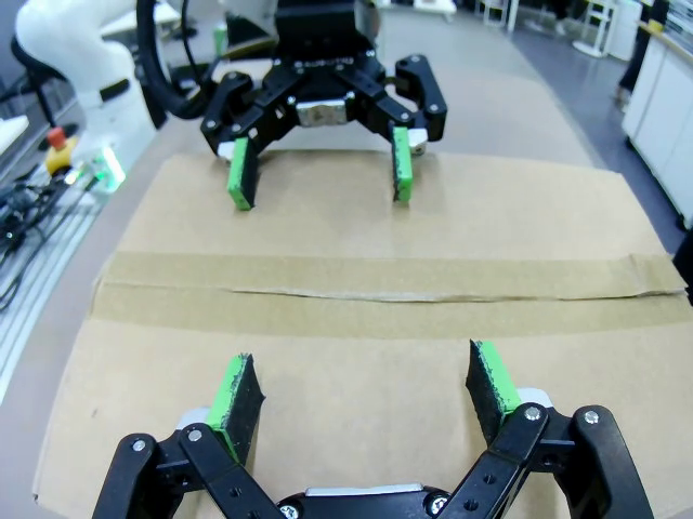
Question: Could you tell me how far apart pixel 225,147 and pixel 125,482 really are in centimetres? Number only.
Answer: 19.7

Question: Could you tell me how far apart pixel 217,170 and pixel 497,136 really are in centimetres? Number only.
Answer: 38.2

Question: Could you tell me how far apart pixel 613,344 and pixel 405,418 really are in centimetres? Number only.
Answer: 10.5

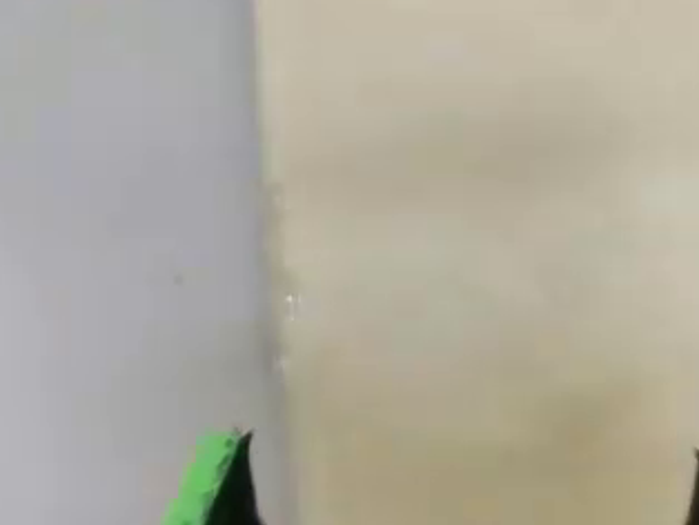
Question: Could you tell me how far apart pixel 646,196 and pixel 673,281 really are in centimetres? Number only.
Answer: 2.3

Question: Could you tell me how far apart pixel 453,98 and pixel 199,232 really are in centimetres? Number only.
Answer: 15.5

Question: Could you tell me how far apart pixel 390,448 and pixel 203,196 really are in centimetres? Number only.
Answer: 15.5

